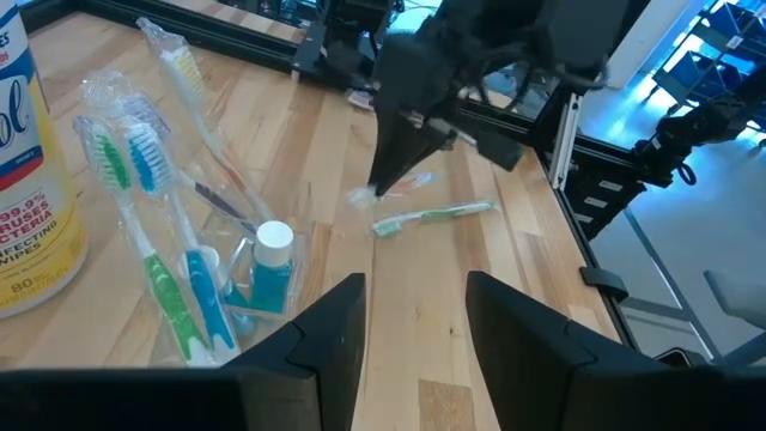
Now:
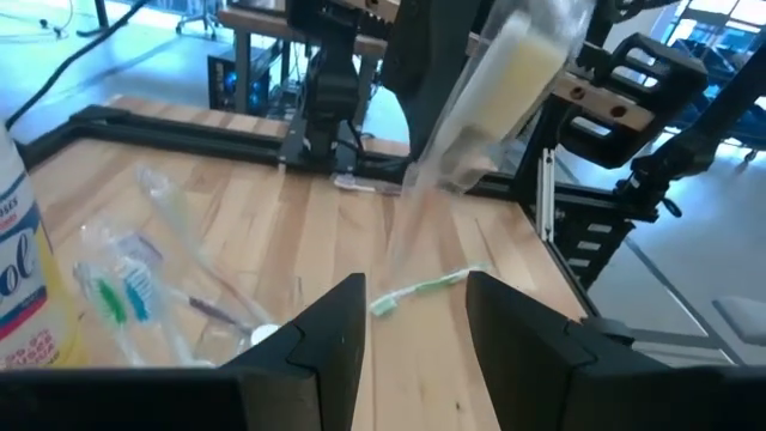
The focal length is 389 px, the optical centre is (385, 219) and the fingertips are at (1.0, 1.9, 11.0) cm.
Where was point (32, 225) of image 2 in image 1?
[26, 74]
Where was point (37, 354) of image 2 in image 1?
[33, 218]
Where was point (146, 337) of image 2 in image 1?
[151, 207]
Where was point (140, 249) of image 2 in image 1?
[148, 114]
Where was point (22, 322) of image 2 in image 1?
[17, 180]
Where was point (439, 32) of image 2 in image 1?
out of view
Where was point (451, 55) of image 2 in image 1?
out of view
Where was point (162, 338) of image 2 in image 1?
[168, 211]
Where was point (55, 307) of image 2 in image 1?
[51, 173]
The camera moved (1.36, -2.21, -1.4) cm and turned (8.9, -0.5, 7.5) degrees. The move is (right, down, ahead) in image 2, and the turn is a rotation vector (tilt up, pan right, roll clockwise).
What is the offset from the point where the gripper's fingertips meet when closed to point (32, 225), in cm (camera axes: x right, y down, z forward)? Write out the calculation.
In image 1: (26, 74)
Lens distortion: small
With the camera's turn undone = (26, 74) rotated by (-8.9, 0.5, -7.5) degrees = (33, 185)
Disparity in y = 185 − 225 = -40 px
Pixels from centre = 185 − 219 = -34 px
Depth = (focal length × move down − pixels from centre × move ahead) / disparity = (389 × (-2.21) − (-34) × (-1.4)) / (-40) = (-859.69 − 47.6) / (-40) = -907.29 / (-40) = 22.7 cm
Right of the camera ≈ -20.9 cm
Down from the camera ≈ 0.4 cm
Offset = (right, down, depth) − fingertips = (-20.9, 0.4, 22.7) − (1.0, 1.9, 11.0) = (-21.9, -1.5, 11.7) cm
Would the fingertips close on that exact spot? no
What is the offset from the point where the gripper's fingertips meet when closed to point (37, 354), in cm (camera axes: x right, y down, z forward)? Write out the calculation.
In image 1: (33, 218)
Lens distortion: small
With the camera's turn undone = (33, 218) rotated by (-8.9, 0.5, -7.5) degrees = (39, 325)
Disparity in y = 325 − 354 = -29 px
Pixels from centre = 325 − 219 = 106 px
Depth = (focal length × move down − pixels from centre × move ahead) / disparity = (389 × (-2.21) − 106 × (-1.4)) / (-29) = (-859.69 − (-148.4)) / (-29) = -711.29 / (-29) = 24.5 cm
Right of the camera ≈ -22.2 cm
Down from the camera ≈ 8.7 cm
Offset = (right, down, depth) − fingertips = (-22.2, 8.7, 24.5) − (1.0, 1.9, 11.0) = (-23.2, 6.8, 13.5) cm
Would the fingertips close on that exact spot? no
